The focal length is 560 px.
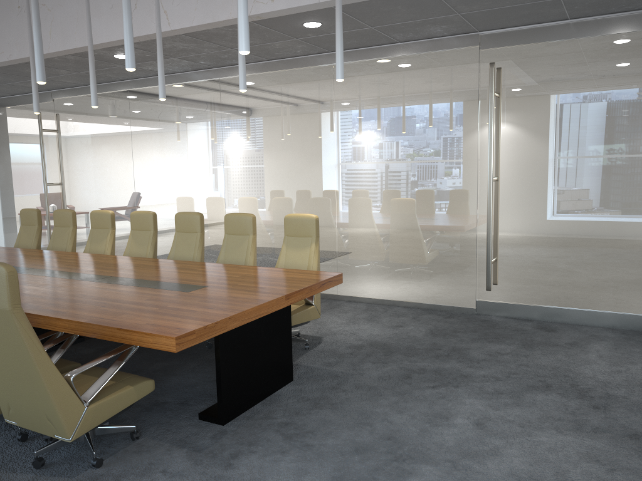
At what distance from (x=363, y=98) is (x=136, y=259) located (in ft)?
12.0

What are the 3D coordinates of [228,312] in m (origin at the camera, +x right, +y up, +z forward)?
(-0.66, -0.52, 3.97)

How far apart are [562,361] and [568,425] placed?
56.4 inches

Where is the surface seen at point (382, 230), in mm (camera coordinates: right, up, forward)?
(850, 142, 7655)

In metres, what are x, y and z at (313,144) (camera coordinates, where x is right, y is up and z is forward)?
(-0.11, 1.39, 8.01)

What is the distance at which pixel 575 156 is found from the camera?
6423 millimetres

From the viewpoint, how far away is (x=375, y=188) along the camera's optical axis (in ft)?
25.0

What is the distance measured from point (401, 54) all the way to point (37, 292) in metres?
5.11

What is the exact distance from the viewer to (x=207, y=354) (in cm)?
583

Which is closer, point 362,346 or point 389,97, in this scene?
point 362,346

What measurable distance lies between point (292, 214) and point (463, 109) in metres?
2.57

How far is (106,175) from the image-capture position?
10.1m

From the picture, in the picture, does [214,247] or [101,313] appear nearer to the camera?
[101,313]

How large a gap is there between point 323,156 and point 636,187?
395cm

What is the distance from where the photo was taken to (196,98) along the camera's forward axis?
8929 millimetres

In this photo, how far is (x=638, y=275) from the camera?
6.26 meters

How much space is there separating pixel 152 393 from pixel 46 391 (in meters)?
1.61

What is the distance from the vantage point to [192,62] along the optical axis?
26.7 feet

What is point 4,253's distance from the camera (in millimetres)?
7322

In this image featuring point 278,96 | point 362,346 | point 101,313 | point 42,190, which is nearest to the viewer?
point 101,313

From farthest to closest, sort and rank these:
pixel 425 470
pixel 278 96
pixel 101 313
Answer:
pixel 278 96 → pixel 101 313 → pixel 425 470

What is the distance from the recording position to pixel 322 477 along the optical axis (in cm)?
344

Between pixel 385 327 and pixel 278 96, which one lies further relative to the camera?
pixel 278 96
